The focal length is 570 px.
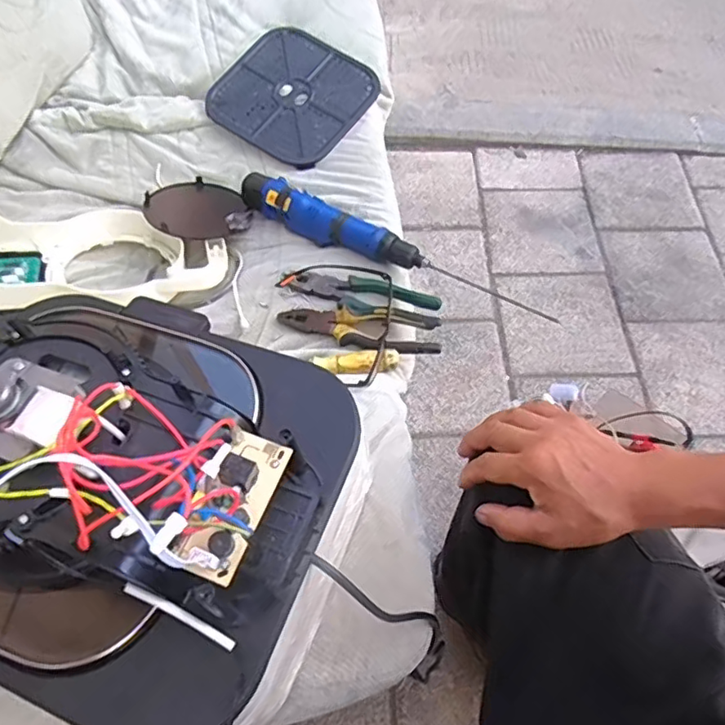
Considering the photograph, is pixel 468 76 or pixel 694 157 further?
pixel 468 76

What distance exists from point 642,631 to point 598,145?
3.941 ft

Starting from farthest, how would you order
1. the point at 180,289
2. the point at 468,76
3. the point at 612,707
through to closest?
the point at 468,76 > the point at 180,289 > the point at 612,707

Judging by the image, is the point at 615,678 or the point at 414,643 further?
the point at 414,643

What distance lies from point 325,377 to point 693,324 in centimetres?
96.6

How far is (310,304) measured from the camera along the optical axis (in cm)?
71.4

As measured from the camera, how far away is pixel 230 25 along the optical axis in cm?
90.5

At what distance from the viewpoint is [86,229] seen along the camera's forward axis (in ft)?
2.496

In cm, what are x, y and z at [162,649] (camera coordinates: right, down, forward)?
(-12.3, 17.7, 35.2)

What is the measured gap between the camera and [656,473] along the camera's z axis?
43.6 centimetres

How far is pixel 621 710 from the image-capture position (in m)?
0.428

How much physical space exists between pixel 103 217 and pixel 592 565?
708 millimetres

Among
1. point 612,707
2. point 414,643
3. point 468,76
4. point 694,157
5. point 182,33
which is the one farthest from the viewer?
point 468,76

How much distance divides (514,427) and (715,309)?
87.4 centimetres

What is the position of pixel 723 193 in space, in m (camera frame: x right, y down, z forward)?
(0.819, -0.384, 1.295)

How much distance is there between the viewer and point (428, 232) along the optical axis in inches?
49.26

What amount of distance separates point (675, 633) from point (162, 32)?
1.041 m

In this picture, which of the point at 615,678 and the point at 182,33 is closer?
the point at 615,678

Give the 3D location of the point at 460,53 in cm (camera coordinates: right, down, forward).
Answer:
(26.2, -82.3, 152.1)

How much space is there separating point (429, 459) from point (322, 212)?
486 mm

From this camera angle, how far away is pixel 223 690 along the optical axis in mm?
335

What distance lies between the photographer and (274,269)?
2.464 feet

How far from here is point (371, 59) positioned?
2.880 feet
